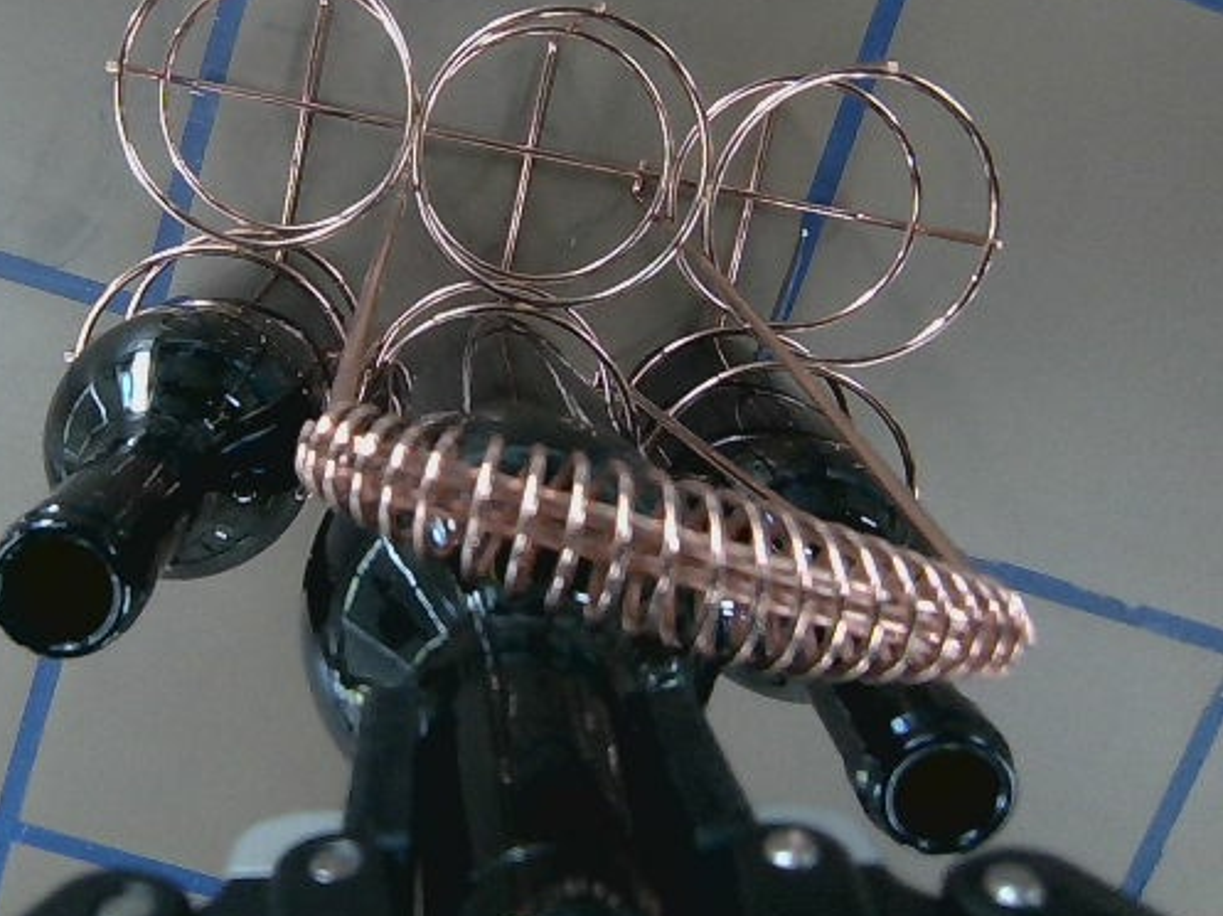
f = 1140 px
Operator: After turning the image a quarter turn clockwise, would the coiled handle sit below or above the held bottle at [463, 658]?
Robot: below
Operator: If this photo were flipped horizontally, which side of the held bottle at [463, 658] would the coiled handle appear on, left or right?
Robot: left
